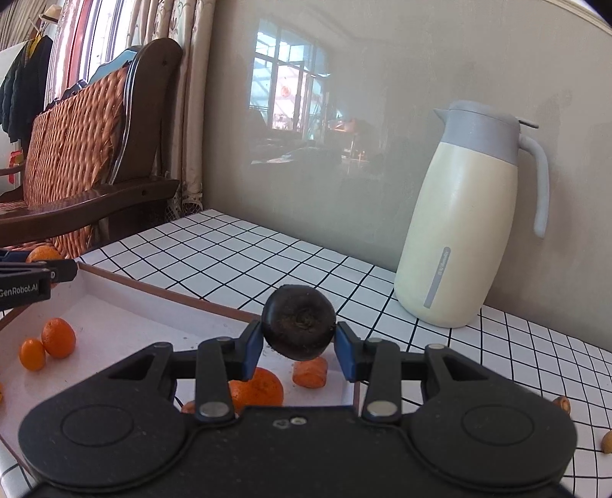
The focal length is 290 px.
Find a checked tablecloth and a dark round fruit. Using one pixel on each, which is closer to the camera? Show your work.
Checked tablecloth: at (236, 252), depth ≈ 44.5 cm
Dark round fruit: at (298, 322), depth ≈ 13.7 cm
Depths: 13.7 < 44.5
Closer to the camera: dark round fruit
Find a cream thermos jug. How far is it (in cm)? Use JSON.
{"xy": [471, 218], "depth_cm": 26.6}
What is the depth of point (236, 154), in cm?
57.6
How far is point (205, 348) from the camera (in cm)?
8.8
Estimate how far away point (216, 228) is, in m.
0.52
